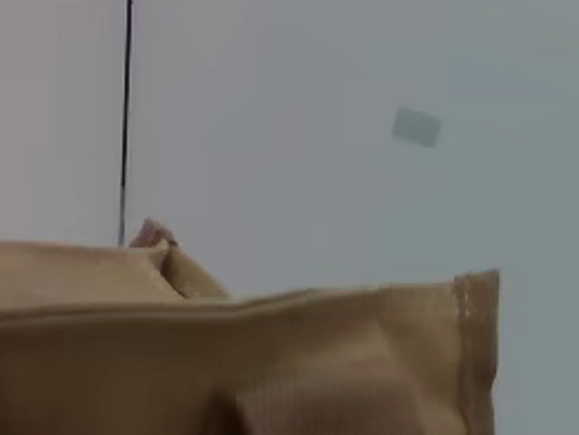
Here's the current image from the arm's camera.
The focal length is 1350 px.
(1) What depth does the camera see the spot at column 330, row 70 at?
Solution: Approx. 91.6 cm.
(2) What depth does the camera see the spot at column 116, row 65 at?
Solution: Approx. 94.8 cm.
(3) What depth does the camera see the spot at column 506, row 286 at?
Solution: Approx. 88.1 cm.
